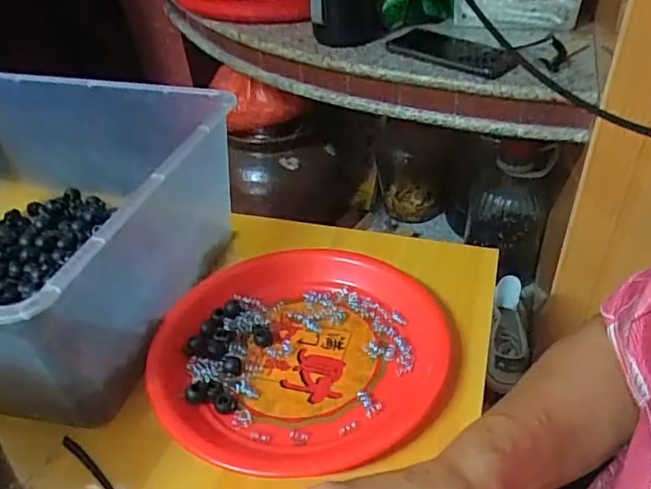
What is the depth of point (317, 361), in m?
0.426
